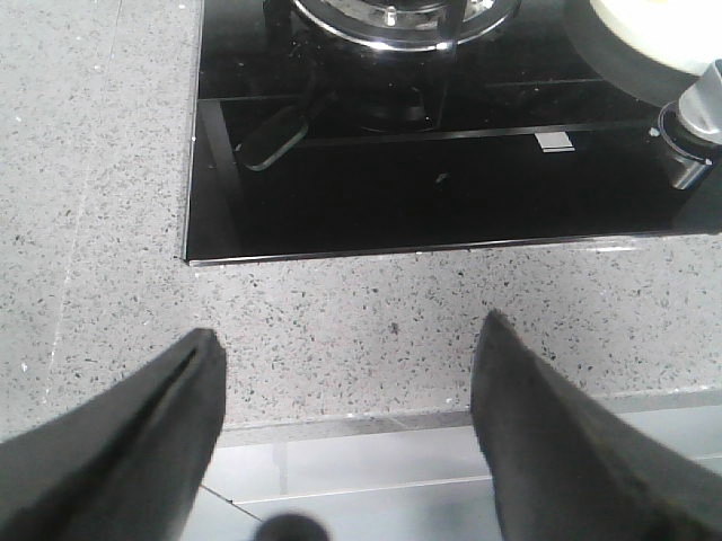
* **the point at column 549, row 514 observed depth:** 8.4 centimetres
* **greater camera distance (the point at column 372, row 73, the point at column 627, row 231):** the point at column 372, row 73
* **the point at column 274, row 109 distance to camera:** 35.2 centimetres
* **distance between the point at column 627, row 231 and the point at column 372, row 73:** 18.6 centimetres
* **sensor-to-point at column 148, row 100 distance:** 35.7 centimetres
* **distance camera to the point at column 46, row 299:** 28.7 centimetres
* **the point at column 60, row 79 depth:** 36.4 centimetres
